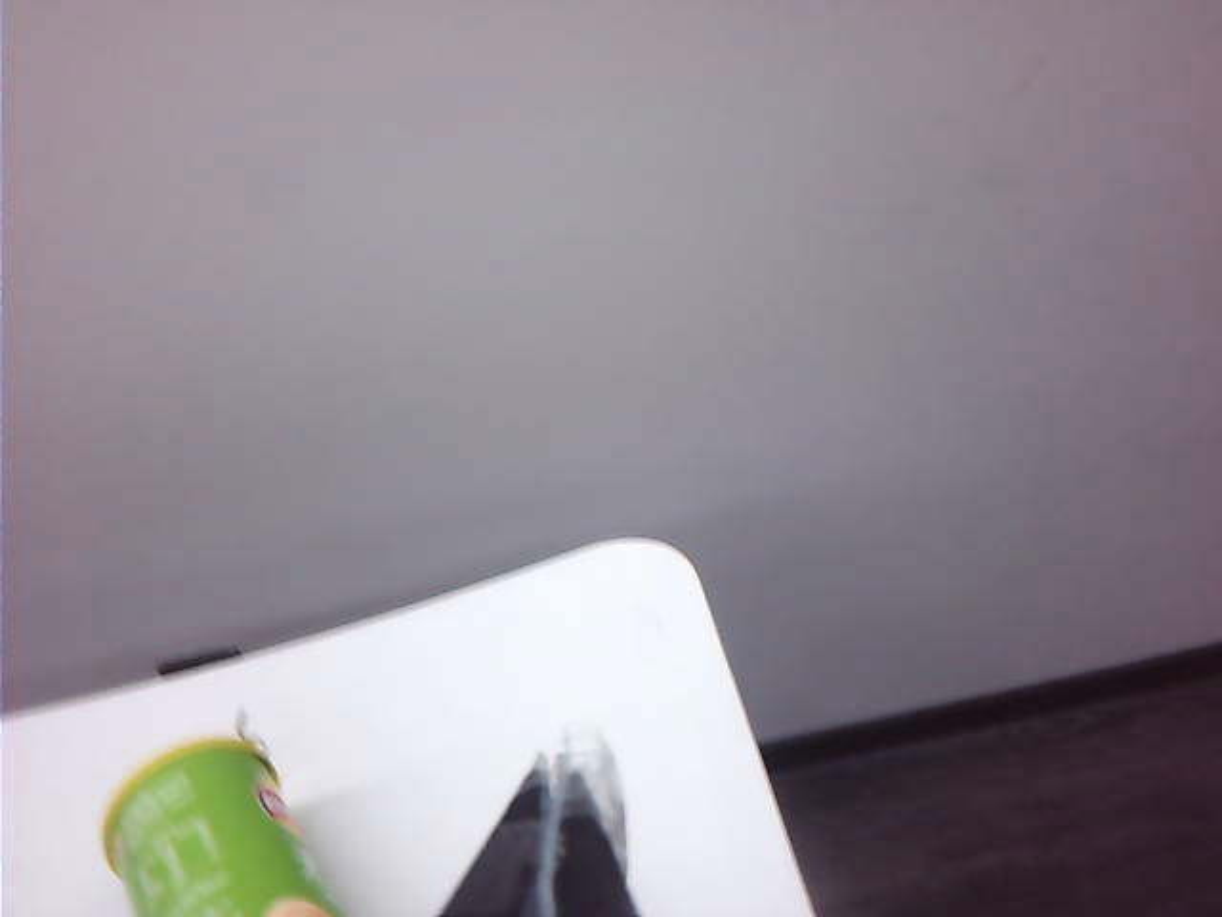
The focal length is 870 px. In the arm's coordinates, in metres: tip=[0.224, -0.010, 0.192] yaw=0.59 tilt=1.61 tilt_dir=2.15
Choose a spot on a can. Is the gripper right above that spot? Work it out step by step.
Can: at (201, 835)
Spot straight below the gripper: below the image
Error right in the image ≈ -0.190 m
Error up in the image ≈ 0.149 m
Image right, in the arm's axes = (cos(yaw), sin(yaw)) = (cos(0.59), sin(0.59)) = (0.831, 0.556)
Image up, in the arm's axes = (-sin(yaw), cos(yaw)) = (-0.556, 0.831)
Move = error right × image right + error up × image up = -0.190 × (0.831, 0.556) + 0.149 × (-0.556, 0.831) = (-0.241, 0.018) m
New position = tip + move = (0.224, -0.010) + (-0.241, 0.018) = (-0.017, 0.008) m
Distance to move = √((-0.241)² + 0.018²) = 0.242 m
Lined up (within 0.02 m)? 0.242 ≥ 0.02, so no
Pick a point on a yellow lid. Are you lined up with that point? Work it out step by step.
Yellow lid: at (197, 746)
Spot straight below the gripper: below the image
Error right in the image ≈ -0.212 m
Error up in the image ≈ 0.194 m
Image right, in the arm's axes = (cos(yaw), sin(yaw)) = (cos(0.59), sin(0.59)) = (0.831, 0.556)
Image up, in the arm's axes = (-sin(yaw), cos(yaw)) = (-0.556, 0.831)
Move = error right × image right + error up × image up = -0.212 × (0.831, 0.556) + 0.194 × (-0.556, 0.831) = (-0.284, 0.043) m
New position = tip + move = (0.224, -0.010) + (-0.284, 0.043) = (-0.060, 0.033) m
Distance to move = √((-0.284)² + 0.043²) = 0.287 m
Lined up (within 0.02 m)? 0.287 ≥ 0.02, so no
